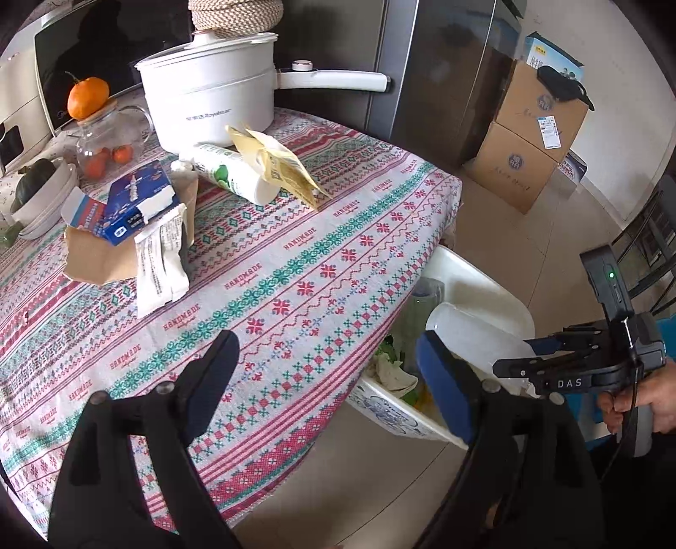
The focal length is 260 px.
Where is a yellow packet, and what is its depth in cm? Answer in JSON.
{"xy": [261, 151], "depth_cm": 22.1}
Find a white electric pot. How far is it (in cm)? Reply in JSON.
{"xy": [207, 84], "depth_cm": 25.4}
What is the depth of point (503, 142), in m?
0.77
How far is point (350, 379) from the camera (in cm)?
19.0
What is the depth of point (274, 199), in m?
0.30
